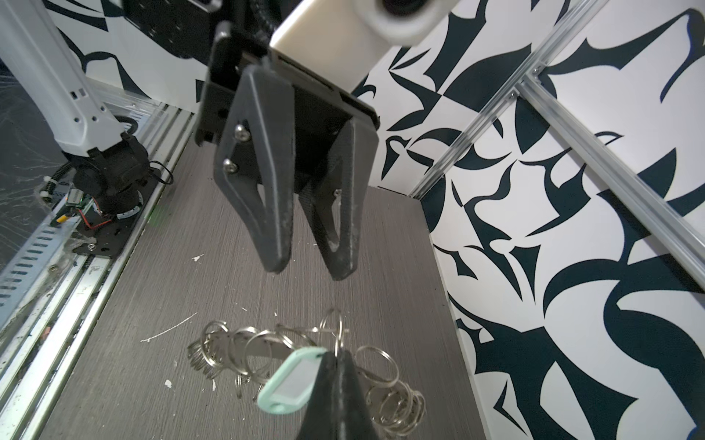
The surface at (605, 393) is how far from the camera?
[1] 39.0 centimeters
[2] 350.7 centimeters
[3] 168.6 centimeters
[4] 81.1 centimeters
Answer: 1
how far away is the surface at (214, 74) from the surface at (605, 393)
[1] 15.7 centimeters
[2] 31.8 centimeters
[3] 129.8 centimeters
[4] 64.2 centimeters
Answer: 4
Is it the case that the surface at (311, 199) is closer to the camera than the surface at (214, 74)?
[1] Yes
[2] No
Answer: 2
